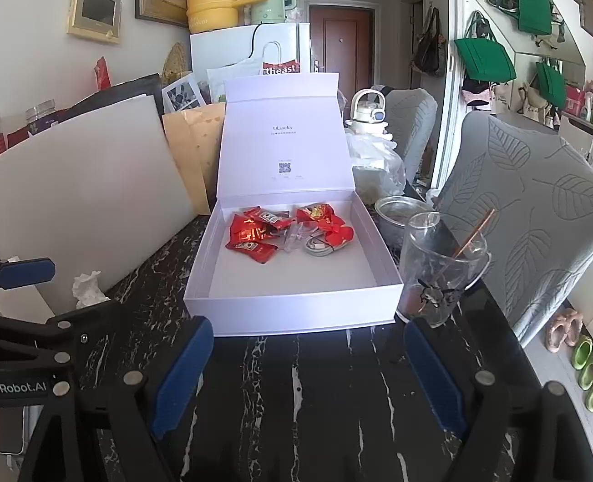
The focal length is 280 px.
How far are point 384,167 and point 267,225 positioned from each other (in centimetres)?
22.5

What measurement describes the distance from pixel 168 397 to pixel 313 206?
1.325 ft

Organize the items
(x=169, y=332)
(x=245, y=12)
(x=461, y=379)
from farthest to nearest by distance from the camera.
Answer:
1. (x=245, y=12)
2. (x=169, y=332)
3. (x=461, y=379)

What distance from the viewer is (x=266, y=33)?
920mm

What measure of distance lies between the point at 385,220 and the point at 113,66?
0.830 metres

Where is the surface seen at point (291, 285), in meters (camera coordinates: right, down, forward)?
(-0.006, 0.057, 0.352)

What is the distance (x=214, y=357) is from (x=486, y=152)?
25.13 inches

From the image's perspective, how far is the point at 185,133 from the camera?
418mm

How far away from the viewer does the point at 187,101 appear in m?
0.708

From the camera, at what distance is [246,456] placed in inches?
7.19

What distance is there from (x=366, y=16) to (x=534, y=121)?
9.336ft

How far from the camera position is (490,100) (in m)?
1.461

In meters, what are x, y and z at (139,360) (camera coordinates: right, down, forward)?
(-0.178, 0.133, 0.259)

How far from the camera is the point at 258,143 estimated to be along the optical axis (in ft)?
1.550

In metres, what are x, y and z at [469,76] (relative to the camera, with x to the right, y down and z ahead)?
(1.182, -1.149, 1.413)

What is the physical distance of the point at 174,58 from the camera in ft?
2.171

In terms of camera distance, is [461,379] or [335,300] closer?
[461,379]

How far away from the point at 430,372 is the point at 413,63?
2.653 metres

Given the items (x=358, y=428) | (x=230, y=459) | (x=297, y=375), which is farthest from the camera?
(x=297, y=375)

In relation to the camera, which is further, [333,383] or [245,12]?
[245,12]

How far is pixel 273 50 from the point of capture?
0.971 meters

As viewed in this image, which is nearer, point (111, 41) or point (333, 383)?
point (333, 383)

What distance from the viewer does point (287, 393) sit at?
236 millimetres
